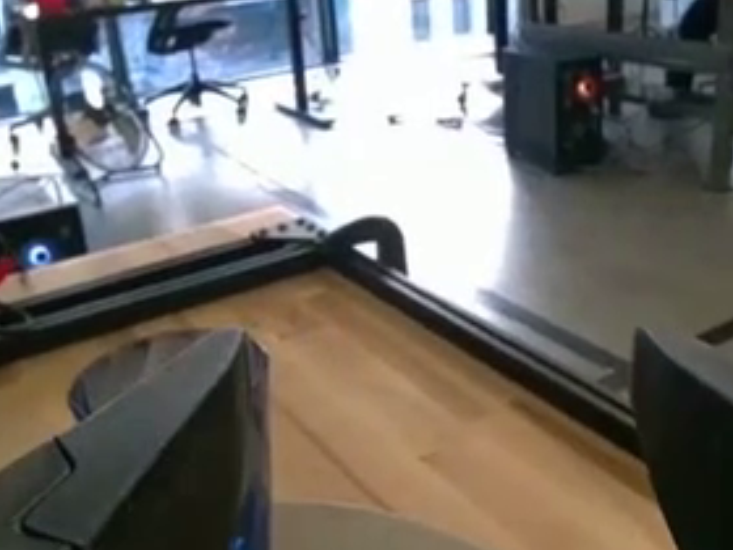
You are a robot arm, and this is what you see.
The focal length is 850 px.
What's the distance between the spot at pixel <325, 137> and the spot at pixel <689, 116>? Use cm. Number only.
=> 179.4
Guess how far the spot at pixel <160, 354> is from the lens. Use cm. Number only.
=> 42.1
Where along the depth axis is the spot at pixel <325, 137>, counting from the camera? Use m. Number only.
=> 4.394
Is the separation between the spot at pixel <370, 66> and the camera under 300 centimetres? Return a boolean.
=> False
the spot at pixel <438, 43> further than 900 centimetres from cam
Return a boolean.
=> False
